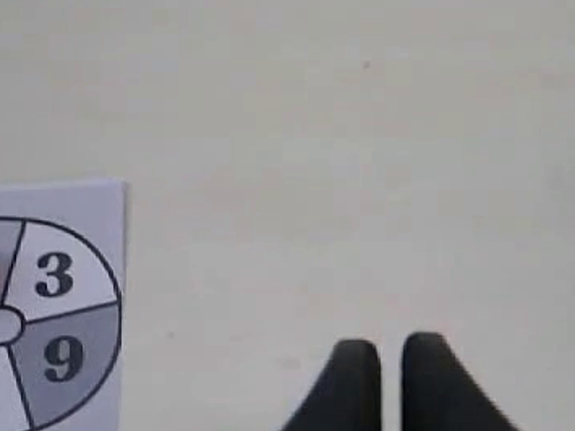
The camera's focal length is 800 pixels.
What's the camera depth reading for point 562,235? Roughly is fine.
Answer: The depth is 41 cm.
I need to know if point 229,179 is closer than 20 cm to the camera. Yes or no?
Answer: no
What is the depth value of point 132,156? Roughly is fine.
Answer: It's about 44 cm away.
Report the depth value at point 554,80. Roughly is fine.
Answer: Point 554,80 sits about 44 cm away.
